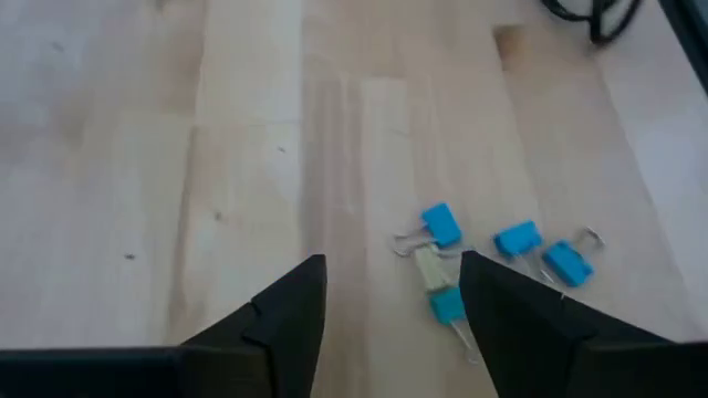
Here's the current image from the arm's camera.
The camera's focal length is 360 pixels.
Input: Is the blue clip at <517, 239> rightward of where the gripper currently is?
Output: Yes
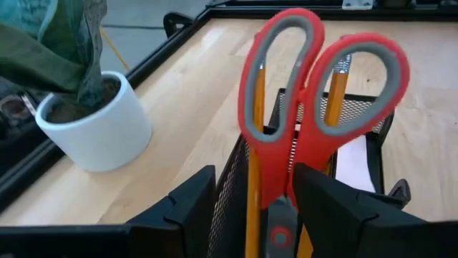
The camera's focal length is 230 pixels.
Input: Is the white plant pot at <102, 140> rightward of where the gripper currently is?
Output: No
